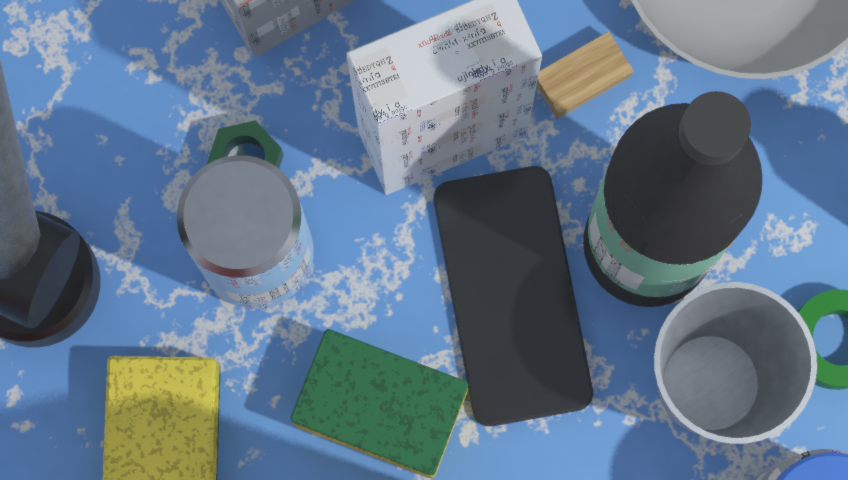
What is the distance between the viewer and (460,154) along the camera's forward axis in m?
1.202

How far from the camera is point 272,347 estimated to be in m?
1.210

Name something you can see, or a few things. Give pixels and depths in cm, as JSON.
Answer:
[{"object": "block", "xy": [583, 75], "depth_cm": 122.2}, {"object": "box", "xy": [444, 90], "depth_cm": 105.0}]

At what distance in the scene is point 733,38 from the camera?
1.235 metres

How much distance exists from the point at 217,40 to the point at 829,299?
0.389 metres

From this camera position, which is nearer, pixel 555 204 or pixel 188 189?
pixel 188 189

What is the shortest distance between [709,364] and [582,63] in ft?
0.624

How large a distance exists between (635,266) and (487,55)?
0.142 metres

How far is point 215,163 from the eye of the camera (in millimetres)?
1106

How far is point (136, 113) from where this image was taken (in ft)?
4.052

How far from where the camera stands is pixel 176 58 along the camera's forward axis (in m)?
1.241

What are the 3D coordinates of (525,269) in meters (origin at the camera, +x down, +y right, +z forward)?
(0.017, 0.059, 1.209)

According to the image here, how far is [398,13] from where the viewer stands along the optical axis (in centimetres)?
124.5

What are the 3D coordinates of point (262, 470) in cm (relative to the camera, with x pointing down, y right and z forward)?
(13.2, -9.3, 119.8)

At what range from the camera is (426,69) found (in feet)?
3.451

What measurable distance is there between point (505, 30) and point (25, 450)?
381mm

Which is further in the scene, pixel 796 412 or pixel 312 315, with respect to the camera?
pixel 312 315
